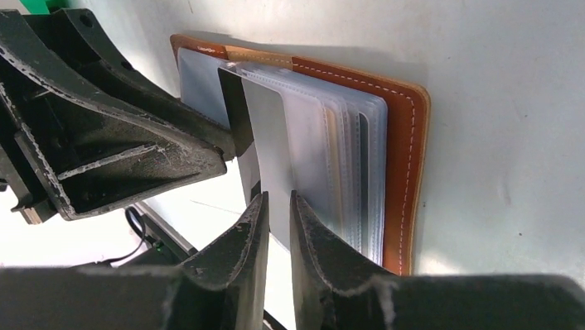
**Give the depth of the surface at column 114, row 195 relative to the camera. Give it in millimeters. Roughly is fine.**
182 millimetres

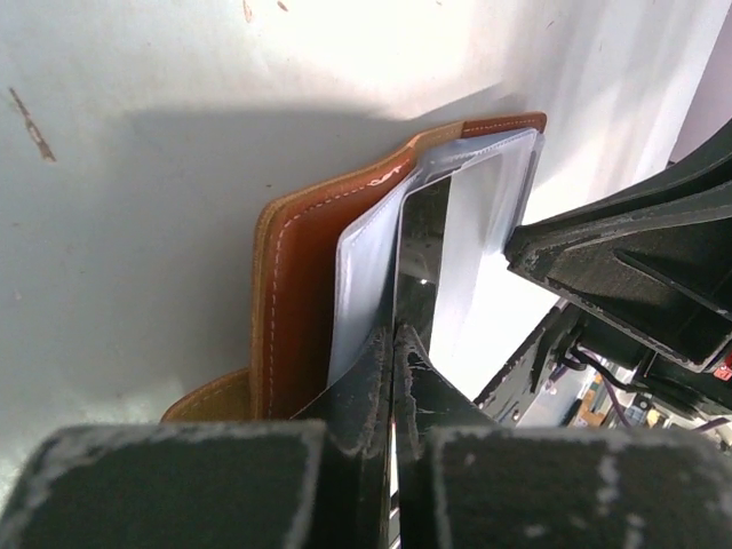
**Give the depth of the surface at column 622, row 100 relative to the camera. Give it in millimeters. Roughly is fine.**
307 millimetres

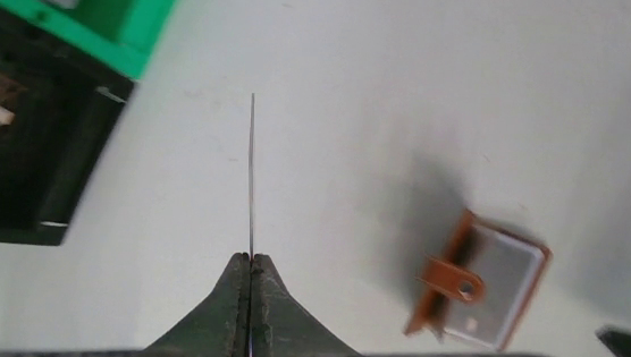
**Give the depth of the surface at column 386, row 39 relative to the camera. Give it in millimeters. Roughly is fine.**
390 millimetres

